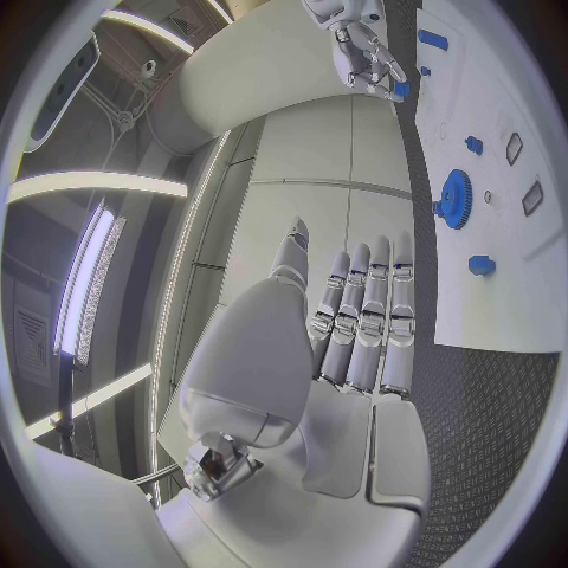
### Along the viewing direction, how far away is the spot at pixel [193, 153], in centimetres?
Approximately 198.7cm.

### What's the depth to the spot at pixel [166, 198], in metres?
Around 1.747m.

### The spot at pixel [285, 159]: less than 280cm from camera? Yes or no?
yes

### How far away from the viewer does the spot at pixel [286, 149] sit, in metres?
Maybe 1.348m.

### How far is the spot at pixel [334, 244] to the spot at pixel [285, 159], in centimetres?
~84.4cm

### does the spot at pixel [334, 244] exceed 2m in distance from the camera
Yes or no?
no

